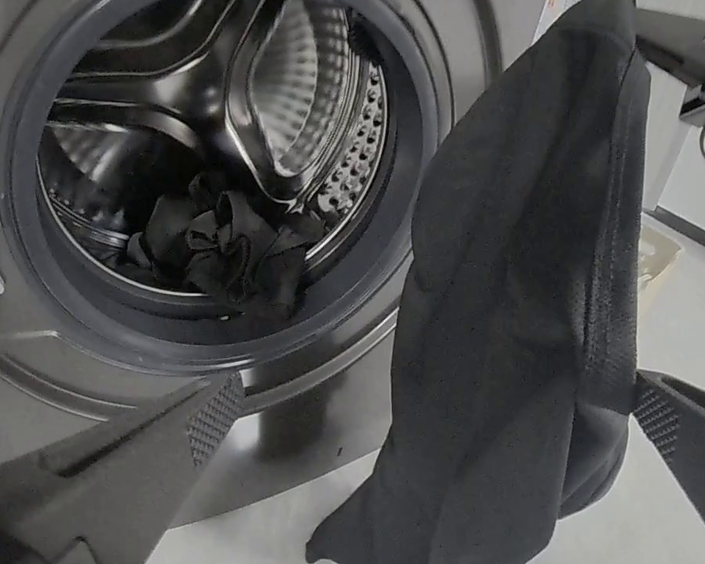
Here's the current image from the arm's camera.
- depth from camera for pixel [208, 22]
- Its depth is about 40 centimetres.
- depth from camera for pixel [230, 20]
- Its depth is about 41 centimetres.
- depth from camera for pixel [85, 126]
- Its depth is about 43 centimetres.
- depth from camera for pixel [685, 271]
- Its depth is about 148 centimetres.
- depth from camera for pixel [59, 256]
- Its depth is about 25 centimetres.
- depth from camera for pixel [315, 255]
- Its depth is about 43 centimetres.
